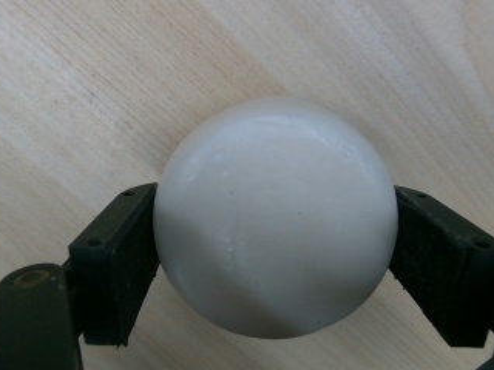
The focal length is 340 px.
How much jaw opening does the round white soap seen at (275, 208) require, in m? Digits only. 0.058
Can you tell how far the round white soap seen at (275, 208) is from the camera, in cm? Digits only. 7.4
